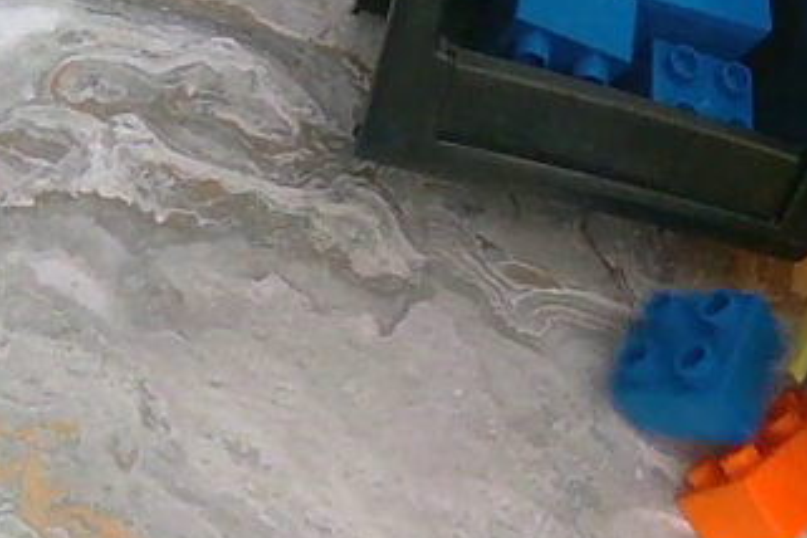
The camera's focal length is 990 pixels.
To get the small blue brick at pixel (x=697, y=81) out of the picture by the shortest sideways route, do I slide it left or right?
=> Right
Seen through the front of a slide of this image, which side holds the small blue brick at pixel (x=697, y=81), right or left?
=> Right
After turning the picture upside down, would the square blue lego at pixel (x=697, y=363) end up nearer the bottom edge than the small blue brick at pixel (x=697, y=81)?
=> No
